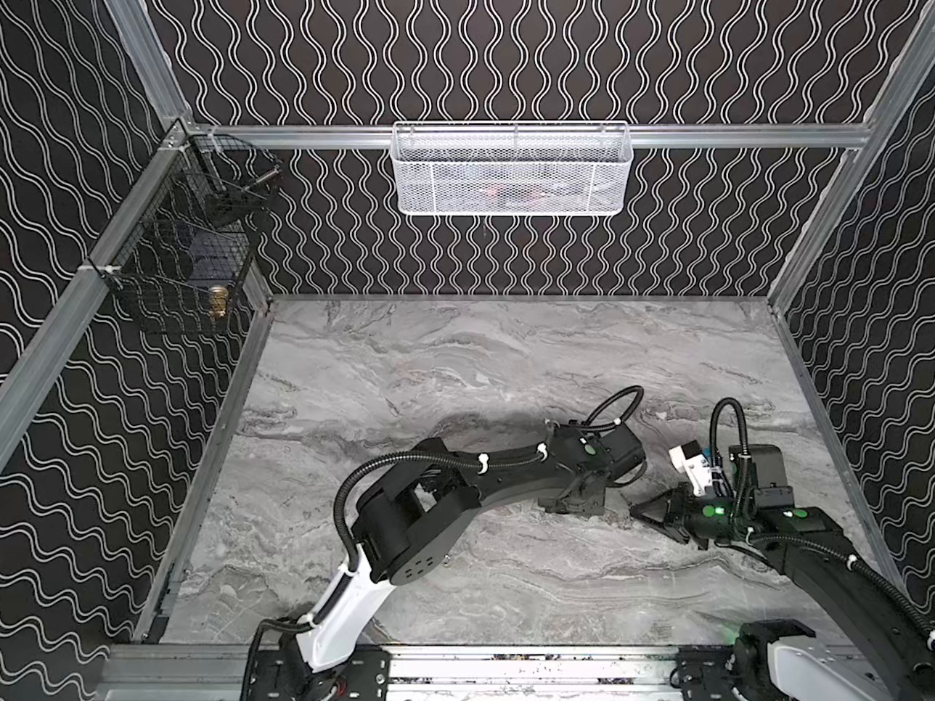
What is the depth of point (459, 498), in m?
0.513
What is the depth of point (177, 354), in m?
0.945
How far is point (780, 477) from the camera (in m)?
0.676
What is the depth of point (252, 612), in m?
0.821
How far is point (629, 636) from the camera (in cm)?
79.7
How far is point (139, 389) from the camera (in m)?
0.841
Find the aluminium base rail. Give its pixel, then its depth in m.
(240, 684), 0.718 m
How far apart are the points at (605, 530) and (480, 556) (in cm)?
20.9
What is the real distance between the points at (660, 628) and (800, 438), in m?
0.456
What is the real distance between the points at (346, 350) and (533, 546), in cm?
55.1
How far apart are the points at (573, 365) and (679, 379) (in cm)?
21.1
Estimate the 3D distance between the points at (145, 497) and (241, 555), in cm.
17.7
